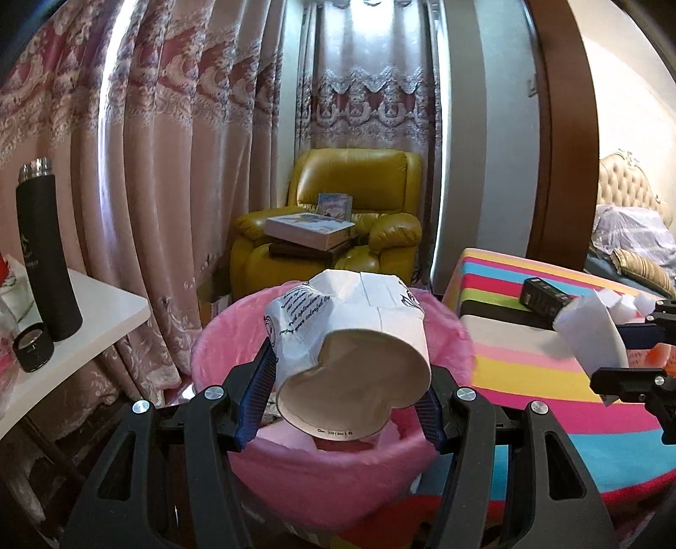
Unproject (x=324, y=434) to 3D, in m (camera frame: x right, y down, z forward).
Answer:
(-0.006, 0.057, 0.084)

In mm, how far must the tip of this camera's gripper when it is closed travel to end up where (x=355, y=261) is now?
938

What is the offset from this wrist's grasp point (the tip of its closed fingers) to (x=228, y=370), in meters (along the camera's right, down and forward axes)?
(-0.105, 0.051, 0.087)

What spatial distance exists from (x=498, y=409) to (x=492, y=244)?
4.515 ft

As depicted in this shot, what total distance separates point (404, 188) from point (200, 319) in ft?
4.36

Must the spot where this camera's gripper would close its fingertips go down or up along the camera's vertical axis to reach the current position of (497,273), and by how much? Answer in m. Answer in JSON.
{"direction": "up", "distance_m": 0.045}

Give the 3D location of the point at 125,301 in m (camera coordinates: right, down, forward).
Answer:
(-0.310, 0.032, 0.278)

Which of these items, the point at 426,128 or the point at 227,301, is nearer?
the point at 227,301

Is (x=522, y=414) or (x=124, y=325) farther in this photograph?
(x=124, y=325)

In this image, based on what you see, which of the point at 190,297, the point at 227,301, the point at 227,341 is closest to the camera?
the point at 227,341

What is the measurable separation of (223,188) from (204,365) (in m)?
1.25

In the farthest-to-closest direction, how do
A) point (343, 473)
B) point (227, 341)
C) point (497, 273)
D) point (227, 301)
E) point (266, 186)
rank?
point (266, 186) > point (227, 301) > point (497, 273) > point (227, 341) > point (343, 473)

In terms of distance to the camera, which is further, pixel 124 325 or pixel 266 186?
pixel 266 186

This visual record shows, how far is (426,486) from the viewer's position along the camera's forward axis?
0.13 m

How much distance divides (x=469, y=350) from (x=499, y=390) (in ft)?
0.19

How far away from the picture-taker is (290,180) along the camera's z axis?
170.6 cm

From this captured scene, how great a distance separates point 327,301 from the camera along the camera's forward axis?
84mm

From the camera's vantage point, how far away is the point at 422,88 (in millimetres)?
1371

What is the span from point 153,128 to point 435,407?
41.29 inches

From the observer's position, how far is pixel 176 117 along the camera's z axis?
0.70 meters

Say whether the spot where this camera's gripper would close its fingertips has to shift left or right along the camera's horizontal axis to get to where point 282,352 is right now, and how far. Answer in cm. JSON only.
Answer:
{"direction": "left", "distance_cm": 1.9}

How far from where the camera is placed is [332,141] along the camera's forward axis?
1.75m

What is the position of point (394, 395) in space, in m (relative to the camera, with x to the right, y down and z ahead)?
(0.018, 0.040, 0.081)

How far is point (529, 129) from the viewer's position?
0.67 meters

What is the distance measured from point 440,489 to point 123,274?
3.006 feet

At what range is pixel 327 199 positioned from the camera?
139.0 centimetres

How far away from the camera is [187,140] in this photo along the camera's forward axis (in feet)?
2.58
